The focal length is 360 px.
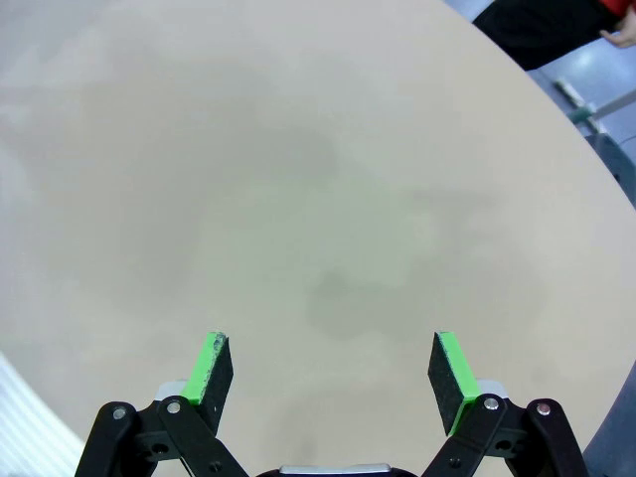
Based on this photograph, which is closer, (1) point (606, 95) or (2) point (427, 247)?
(2) point (427, 247)

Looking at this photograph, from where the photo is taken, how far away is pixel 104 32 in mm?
279

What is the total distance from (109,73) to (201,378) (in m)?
0.316

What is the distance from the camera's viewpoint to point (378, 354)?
290mm

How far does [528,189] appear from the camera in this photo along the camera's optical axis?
1.034 ft

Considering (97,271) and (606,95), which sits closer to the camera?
(97,271)

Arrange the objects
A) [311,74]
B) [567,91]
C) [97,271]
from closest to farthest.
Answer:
[97,271] < [311,74] < [567,91]

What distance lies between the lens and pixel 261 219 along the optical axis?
0.286 metres

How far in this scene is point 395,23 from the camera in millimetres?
312

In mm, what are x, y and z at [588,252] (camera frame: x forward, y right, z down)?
(320, 300, 8)

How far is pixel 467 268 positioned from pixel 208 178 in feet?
0.778

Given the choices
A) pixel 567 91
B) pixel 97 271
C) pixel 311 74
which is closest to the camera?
pixel 97 271

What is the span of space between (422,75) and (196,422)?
337mm

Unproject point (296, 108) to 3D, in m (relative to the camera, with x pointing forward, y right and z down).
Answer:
(0.295, -0.019, -0.117)

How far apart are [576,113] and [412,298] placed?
66.36 inches

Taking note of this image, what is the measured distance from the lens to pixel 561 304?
12.29 inches

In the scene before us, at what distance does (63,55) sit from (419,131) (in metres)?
0.377

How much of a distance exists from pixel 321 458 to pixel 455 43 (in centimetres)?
42.8

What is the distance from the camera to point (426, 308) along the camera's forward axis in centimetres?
29.6

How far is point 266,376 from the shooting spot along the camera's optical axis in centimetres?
28.0

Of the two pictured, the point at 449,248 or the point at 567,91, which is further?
the point at 567,91

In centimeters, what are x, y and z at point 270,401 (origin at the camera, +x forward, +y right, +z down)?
(27.9, -4.0, 13.1)

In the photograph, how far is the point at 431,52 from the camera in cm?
31.4
